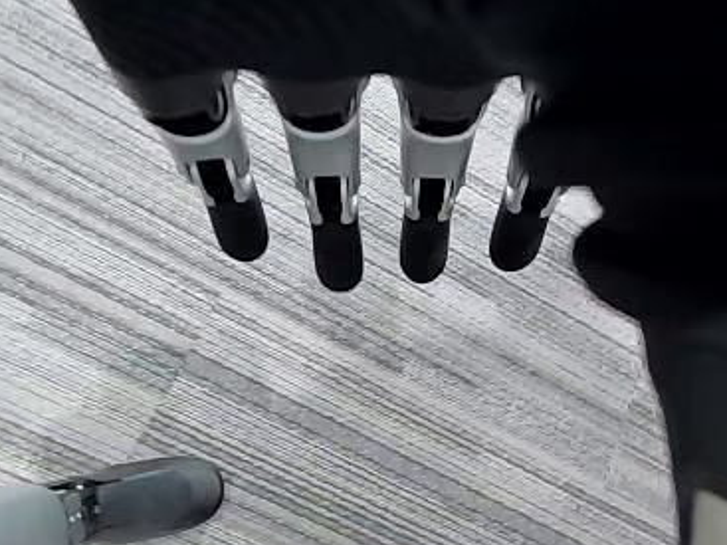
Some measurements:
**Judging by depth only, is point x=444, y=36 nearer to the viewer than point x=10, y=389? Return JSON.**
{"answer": true}

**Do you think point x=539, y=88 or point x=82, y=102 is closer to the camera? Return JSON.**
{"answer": "point x=539, y=88"}

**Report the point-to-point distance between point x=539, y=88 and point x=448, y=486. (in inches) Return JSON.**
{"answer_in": 21.8}

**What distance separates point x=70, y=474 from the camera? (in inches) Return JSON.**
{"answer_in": 19.8}

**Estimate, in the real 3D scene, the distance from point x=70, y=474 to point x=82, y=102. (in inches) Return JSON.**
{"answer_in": 13.4}

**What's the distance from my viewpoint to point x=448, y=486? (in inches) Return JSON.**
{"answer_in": 22.3}

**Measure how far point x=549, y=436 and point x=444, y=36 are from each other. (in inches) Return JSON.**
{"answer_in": 23.6}

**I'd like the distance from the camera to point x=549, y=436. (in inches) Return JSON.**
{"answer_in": 24.0}

